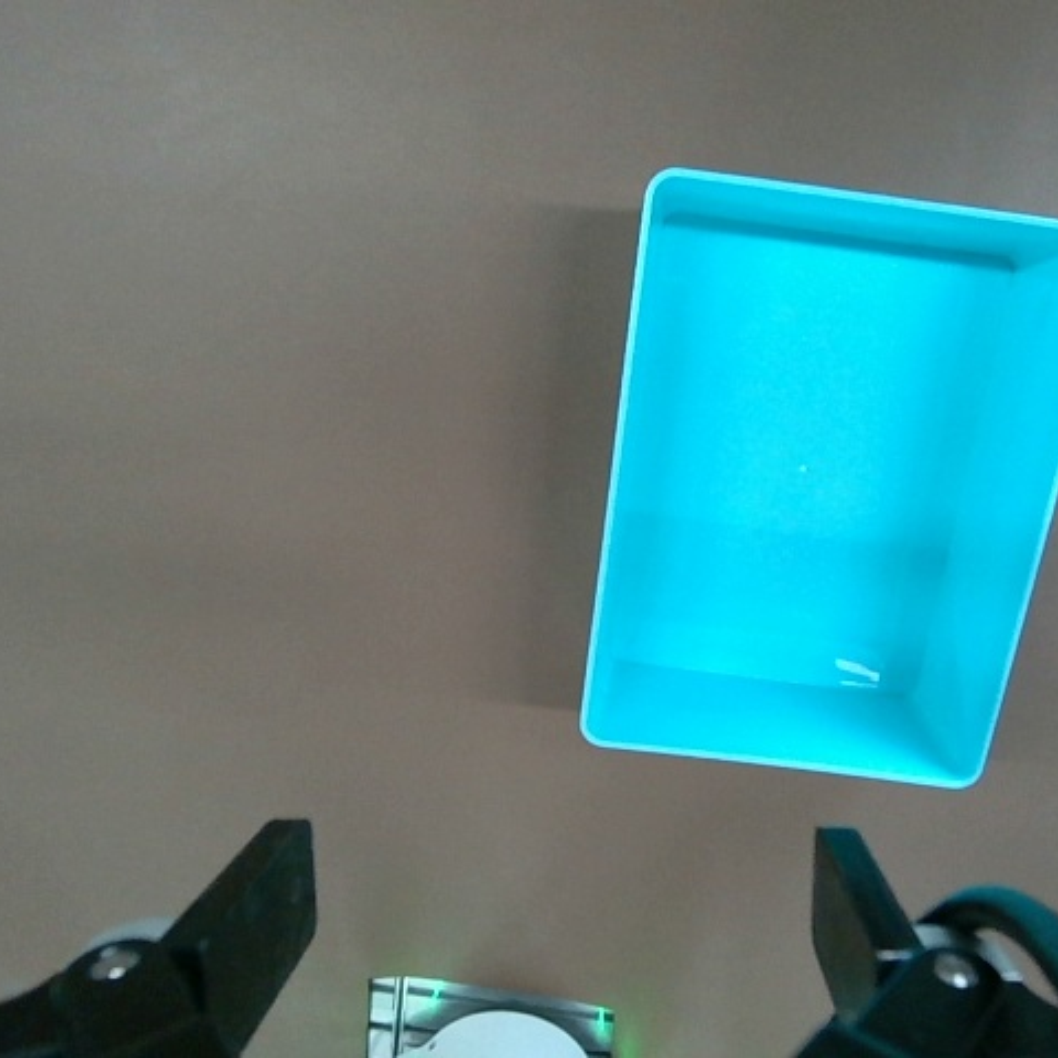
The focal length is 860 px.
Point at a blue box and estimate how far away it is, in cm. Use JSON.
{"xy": [845, 474], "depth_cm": 56.1}
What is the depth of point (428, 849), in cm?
64.7
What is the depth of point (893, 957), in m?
0.112
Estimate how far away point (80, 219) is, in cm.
52.6
